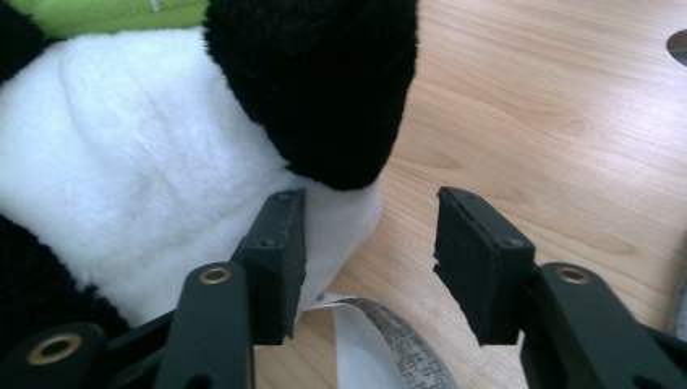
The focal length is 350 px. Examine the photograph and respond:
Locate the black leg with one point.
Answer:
(320, 89)

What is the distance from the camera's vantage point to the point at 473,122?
20.5cm

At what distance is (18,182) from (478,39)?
261 mm

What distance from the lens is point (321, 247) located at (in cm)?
11.7

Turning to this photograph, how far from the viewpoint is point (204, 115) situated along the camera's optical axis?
98 mm

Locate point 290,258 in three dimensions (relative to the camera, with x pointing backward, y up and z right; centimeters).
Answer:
(-7.5, -1.4, -1.1)

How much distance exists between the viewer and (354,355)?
14.2cm

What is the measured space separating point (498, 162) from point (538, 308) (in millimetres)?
137

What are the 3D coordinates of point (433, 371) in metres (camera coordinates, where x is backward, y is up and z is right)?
(-0.131, -0.067, 0.034)

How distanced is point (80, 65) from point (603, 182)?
21.7 centimetres

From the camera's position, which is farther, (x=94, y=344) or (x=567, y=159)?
(x=567, y=159)

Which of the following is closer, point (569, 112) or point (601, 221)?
point (601, 221)

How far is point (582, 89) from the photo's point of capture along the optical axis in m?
0.210

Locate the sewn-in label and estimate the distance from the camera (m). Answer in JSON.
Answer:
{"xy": [381, 341], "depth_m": 0.141}

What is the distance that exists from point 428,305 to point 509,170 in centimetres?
8.5

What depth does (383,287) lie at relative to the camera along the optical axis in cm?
15.7

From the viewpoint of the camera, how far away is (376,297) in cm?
15.5

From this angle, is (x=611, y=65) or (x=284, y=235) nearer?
(x=284, y=235)

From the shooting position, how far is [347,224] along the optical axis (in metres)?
0.126
